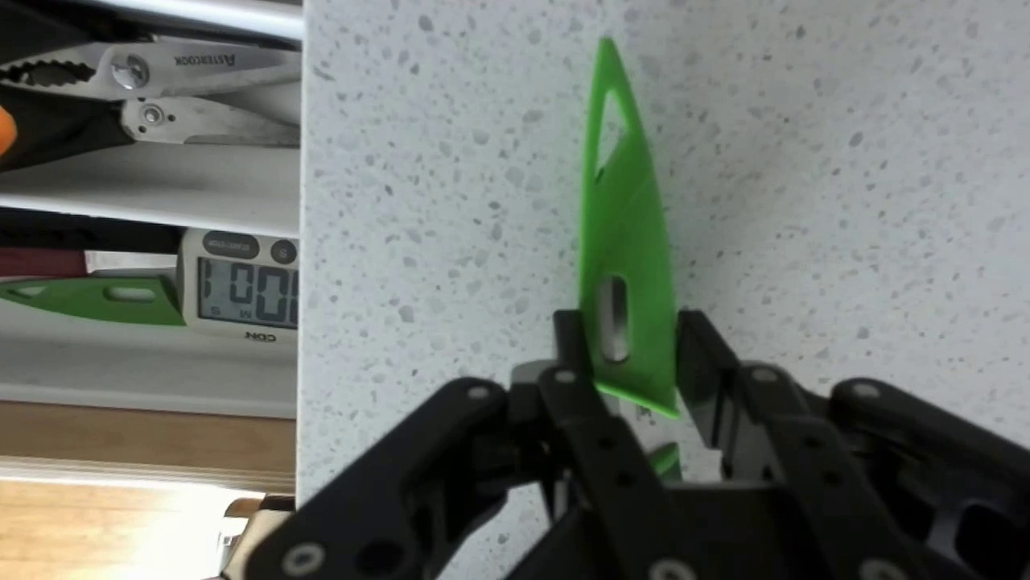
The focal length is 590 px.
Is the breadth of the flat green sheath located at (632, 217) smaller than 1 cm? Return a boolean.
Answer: false
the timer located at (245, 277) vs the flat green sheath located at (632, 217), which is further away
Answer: That would be the timer.
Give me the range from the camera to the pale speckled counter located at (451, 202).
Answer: Approximately 16.5 cm.
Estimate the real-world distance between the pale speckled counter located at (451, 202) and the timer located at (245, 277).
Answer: They're about 19.1 cm apart.
